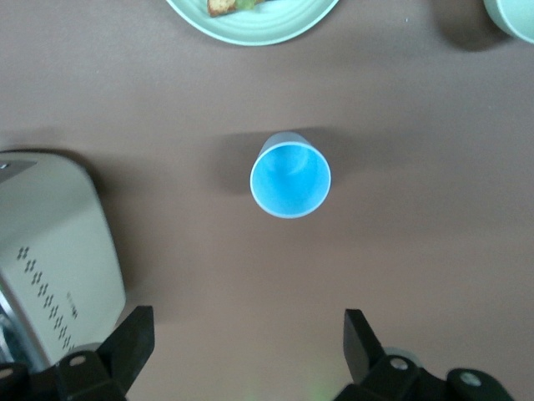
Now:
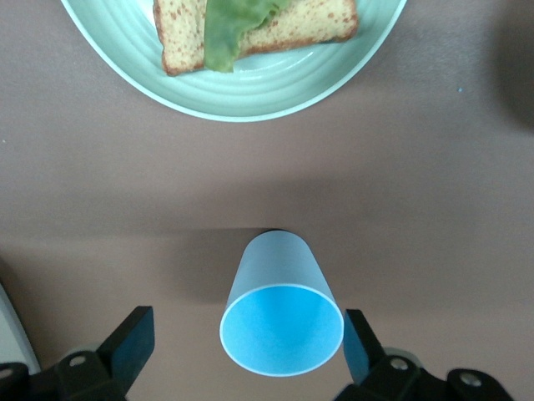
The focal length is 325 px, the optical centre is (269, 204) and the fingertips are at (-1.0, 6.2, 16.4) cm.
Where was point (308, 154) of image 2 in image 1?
[304, 71]
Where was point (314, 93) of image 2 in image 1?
[305, 23]
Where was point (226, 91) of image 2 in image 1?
[248, 27]
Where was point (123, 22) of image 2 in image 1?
out of view
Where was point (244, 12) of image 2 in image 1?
out of view
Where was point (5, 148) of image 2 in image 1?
[97, 77]
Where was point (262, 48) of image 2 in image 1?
out of view
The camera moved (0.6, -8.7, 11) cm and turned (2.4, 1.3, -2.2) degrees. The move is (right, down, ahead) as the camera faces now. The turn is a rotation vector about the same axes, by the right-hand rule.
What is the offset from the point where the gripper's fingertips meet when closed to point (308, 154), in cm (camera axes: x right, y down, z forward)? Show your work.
In image 1: (304, 71)
Lens distortion: small
With the camera's turn undone = (304, 71) rotated by (-2.4, -1.3, 2.2) degrees = (301, 88)
Parallax in y = 88 − 154 = -66 px
Pixels from centre = 88 − 204 = -116 px
Depth = (focal length × move down − pixels from centre × move ahead) ÷ parallax = (325 × (-8.7) − (-116) × 11) ÷ (-66) = (-2827.5 − (-1276)) ÷ (-66) = -1551.5 ÷ (-66) = 23.5 cm
Right of the camera = (x − centre x) × depth ÷ focal length = (308 − 269) × 23.5 ÷ 325 = 2.8 cm
Down from the camera = (y − centre y) × depth ÷ focal length = (154 − 204) × 23.5 ÷ 325 = -3.6 cm
From the fingertips = (right, down, depth) − fingertips = (2.8, -3.6, 23.5) − (-1.0, 6.2, 16.4) = (3.8, -9.8, 7.1) cm
Would the fingertips close on that exact spot? no
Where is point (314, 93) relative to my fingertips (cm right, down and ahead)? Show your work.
In image 1: (305, 23)
Lens distortion: small
With the camera's turn undone = (305, 23) rotated by (-2.4, -1.3, 2.2) degrees = (303, 42)
Parallax in y = 42 − 93 = -51 px
Pixels from centre = 42 − 204 = -162 px
Depth = (focal length × move down − pixels from centre × move ahead) ÷ parallax = (325 × (-8.7) − (-162) × 11) ÷ (-51) = (-2827.5 − (-1782)) ÷ (-51) = -1045.5 ÷ (-51) = 20.5 cm
Right of the camera = (x − centre x) × depth ÷ focal length = (314 − 269) × 20.5 ÷ 325 = 2.8 cm
Down from the camera = (y − centre y) × depth ÷ focal length = (93 − 204) × 20.5 ÷ 325 = -7.0 cm
From the fingertips = (right, down, depth) − fingertips = (2.8, -7.0, 20.5) − (-1.0, 6.2, 16.4) = (3.8, -13.2, 4.1) cm
Would the fingertips close on that exact spot? no
